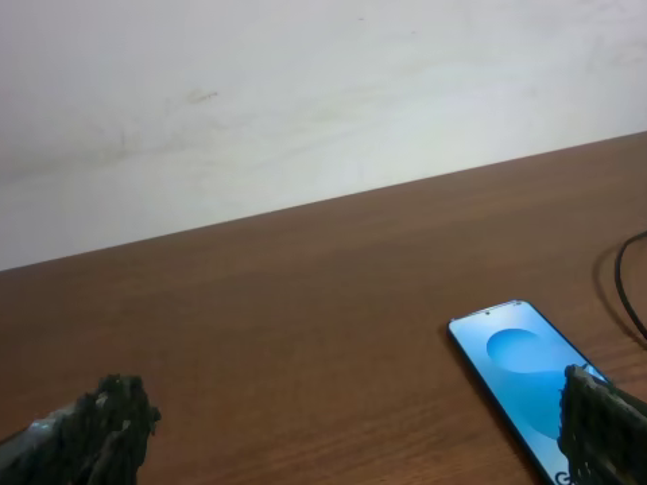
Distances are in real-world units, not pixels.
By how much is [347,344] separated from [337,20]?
39.2 centimetres

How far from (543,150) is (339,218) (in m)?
0.34

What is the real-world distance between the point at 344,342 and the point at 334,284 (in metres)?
0.09

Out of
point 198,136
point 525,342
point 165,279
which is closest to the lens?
point 525,342

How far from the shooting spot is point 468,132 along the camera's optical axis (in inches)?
24.27

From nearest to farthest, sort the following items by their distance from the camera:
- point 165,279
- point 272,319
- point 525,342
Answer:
point 525,342 < point 272,319 < point 165,279

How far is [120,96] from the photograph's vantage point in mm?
540

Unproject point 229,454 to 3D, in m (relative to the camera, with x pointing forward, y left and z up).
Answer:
(0.295, 0.062, -0.141)

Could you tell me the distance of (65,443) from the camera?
7.3 centimetres

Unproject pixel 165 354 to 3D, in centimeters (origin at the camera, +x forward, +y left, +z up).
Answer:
(39.9, 13.9, -10.0)

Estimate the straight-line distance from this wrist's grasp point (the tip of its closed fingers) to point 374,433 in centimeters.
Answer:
21.4

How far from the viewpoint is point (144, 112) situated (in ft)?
1.81

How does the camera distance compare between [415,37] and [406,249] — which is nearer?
[406,249]

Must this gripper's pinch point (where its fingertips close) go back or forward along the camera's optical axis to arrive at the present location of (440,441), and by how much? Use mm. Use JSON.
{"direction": "forward", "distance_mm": 176}

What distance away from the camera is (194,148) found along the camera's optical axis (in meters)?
0.58

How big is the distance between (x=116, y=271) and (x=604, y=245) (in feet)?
1.82

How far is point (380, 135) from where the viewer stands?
0.60m

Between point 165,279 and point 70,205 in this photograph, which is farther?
point 70,205

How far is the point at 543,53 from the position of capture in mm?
579

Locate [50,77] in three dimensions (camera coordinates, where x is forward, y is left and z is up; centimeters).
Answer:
(52.2, 31.0, 18.9)

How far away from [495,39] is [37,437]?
25.17 inches

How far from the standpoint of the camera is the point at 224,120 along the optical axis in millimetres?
567

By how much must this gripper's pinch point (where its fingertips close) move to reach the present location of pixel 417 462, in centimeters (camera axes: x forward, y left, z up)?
(16.7, -5.1, -10.1)

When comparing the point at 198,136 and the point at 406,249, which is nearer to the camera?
the point at 406,249

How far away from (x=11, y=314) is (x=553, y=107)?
29.35 inches

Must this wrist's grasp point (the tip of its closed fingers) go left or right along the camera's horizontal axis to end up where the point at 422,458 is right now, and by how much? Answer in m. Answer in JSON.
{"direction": "right", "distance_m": 0.054}

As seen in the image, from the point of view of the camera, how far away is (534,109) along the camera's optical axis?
614mm
